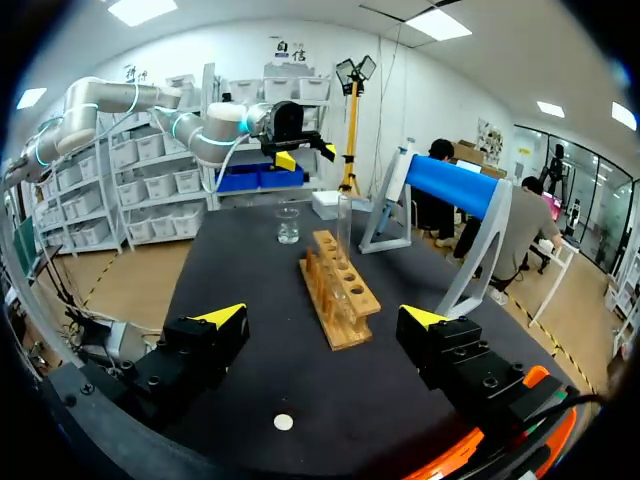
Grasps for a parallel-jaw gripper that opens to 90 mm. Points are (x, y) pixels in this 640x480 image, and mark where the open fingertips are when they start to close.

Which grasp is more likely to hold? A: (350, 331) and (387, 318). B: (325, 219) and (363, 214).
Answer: B

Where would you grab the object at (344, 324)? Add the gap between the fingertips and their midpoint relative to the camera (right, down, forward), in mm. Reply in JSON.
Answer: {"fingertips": [[327, 213], [355, 212]], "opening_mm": 44, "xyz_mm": [26, -31, 319]}

